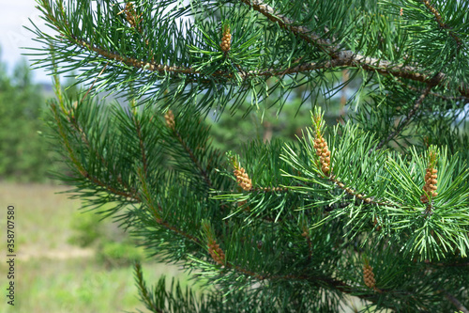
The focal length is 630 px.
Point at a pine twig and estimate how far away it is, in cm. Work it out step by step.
Position in the image: (406, 117)
Edges: (379, 148), (431, 85)
Span in the image = sqrt((431 - 379)**2 + (148 - 85)**2) = 82 px
Real span ~ 8.9 cm
Depth = focal length * real span / span in the image = 630 * 8.9 / 82 = 68.4 cm
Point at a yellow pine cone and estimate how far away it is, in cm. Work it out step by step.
Position in the image: (323, 154)
Edges: (319, 135), (327, 175)
Span in the image = sqrt((327 - 319)**2 + (175 - 135)**2) = 41 px
Real span ~ 3.1 cm
Depth = focal length * real span / span in the image = 630 * 3.1 / 41 = 47.6 cm
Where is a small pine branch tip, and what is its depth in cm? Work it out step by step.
Position in the image: (321, 143)
Edges: (316, 110), (326, 176)
Span in the image = sqrt((326 - 316)**2 + (176 - 110)**2) = 67 px
Real span ~ 5.1 cm
Depth = focal length * real span / span in the image = 630 * 5.1 / 67 = 48.0 cm
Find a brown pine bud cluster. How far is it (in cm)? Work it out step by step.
Position in the image: (430, 179)
Edges: (427, 202), (433, 152)
Span in the image = sqrt((433 - 427)**2 + (202 - 152)**2) = 50 px
Real span ~ 3.7 cm
Depth = focal length * real span / span in the image = 630 * 3.7 / 50 = 46.6 cm
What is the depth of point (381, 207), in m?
0.508
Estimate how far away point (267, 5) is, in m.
0.569
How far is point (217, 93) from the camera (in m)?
0.577
